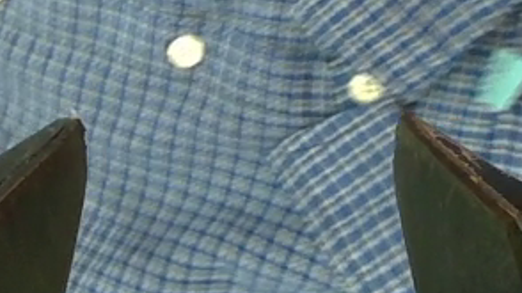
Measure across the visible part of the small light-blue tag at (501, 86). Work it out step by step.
Real size ≈ 2.0 cm
Edges: (491, 108), (518, 54)
Size in pixels = √((518 − 491)² + (108 − 54)²) = 60 px
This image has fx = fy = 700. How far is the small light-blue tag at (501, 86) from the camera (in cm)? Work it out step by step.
Depth = focal length × real size ÷ size in pixels = 700 × 2.0 ÷ 60 = 23.3 cm
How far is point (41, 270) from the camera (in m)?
0.117
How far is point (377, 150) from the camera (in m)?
0.254
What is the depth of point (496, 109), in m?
0.241
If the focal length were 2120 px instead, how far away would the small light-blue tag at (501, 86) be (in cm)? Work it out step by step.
Depth = focal length × real size ÷ size in pixels = 2120 × 2.0 ÷ 60 = 70.7 cm
